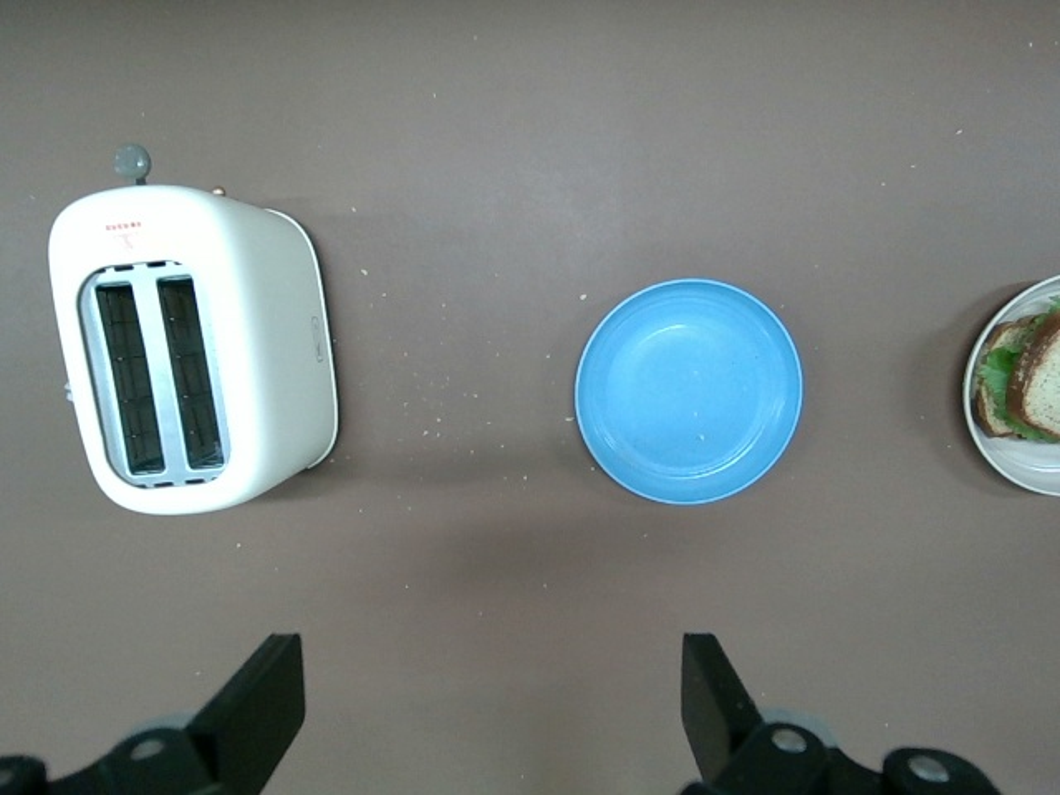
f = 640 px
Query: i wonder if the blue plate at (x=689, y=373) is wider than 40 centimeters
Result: no
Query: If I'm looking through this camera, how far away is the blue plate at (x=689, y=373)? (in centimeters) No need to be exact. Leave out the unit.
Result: 57
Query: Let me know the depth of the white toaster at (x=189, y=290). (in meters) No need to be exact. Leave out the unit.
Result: 0.45
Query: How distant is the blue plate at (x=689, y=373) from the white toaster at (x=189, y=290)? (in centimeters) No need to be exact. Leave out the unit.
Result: 41
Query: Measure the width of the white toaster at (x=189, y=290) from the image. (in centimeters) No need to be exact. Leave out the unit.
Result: 19
